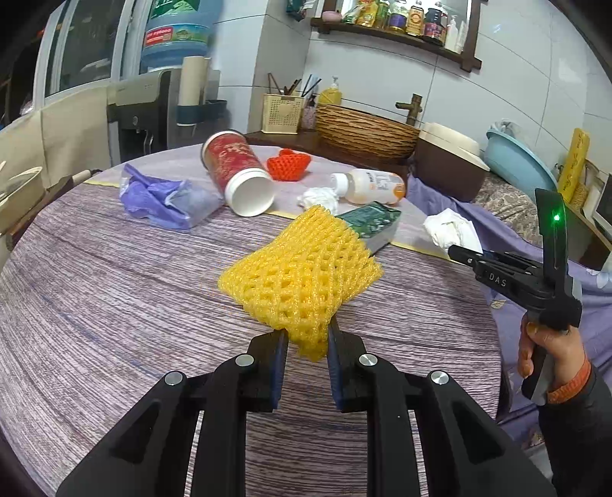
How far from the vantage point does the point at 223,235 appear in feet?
0.863

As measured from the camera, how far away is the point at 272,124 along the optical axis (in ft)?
2.509

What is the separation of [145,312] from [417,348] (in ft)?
0.811

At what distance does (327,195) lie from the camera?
33.0cm

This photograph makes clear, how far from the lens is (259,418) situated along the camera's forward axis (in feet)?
0.406

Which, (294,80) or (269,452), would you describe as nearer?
(269,452)

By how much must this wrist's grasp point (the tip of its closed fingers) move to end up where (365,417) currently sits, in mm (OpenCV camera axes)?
(42, 80, 5)

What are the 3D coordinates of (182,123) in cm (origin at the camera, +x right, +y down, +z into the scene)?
(-38.9, -41.5, 57.3)

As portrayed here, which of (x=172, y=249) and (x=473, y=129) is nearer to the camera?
(x=172, y=249)

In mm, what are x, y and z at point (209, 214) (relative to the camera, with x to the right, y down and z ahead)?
(-126, -55, 282)

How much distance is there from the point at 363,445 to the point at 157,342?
0.170 metres

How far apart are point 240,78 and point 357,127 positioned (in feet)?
1.530

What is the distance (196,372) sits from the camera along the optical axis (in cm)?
13.9

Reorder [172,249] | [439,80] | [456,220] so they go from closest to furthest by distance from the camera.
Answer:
1. [172,249]
2. [456,220]
3. [439,80]

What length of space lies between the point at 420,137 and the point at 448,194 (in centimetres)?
17.6

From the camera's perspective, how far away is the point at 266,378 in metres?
0.072

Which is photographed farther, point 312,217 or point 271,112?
point 271,112

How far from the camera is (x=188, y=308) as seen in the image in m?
0.180

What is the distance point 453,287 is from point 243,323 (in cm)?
26.1

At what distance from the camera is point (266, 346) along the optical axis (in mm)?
90

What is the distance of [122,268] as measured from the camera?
0.629ft

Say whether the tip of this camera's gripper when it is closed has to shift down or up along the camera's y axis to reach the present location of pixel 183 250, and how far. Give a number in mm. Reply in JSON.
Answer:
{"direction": "up", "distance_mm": 41}

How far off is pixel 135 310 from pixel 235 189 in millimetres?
175

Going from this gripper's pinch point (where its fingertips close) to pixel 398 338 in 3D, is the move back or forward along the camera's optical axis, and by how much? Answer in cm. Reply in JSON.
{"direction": "forward", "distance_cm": 6.6}

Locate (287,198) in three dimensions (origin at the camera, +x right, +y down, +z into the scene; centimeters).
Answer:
(-3.1, -9.0, 36.0)

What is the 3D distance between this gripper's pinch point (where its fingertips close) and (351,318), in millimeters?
89

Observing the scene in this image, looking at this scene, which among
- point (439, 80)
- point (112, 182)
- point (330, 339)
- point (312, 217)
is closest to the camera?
point (330, 339)
